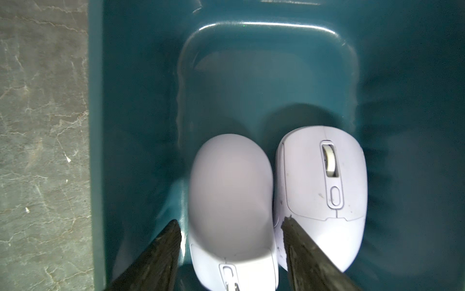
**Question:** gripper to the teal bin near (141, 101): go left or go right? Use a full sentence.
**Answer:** From the hand's current position, the teal bin near (141, 101) is to the left.

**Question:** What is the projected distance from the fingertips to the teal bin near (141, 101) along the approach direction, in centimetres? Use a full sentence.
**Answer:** Only counting the approach direction, the teal bin near (141, 101) is forward of the fingertip plane by 2.5 centimetres.

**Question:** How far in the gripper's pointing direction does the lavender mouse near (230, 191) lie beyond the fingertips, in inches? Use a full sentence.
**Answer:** The along-axis distance from the fingertips to the lavender mouse near (230, 191) works out to 0.4 inches.

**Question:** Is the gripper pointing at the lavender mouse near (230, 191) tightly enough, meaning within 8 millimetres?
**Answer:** No.

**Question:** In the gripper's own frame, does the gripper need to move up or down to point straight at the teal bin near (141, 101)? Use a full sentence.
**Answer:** For pointing at the teal bin near (141, 101), the required vertical shift in the end effector's frame is up.

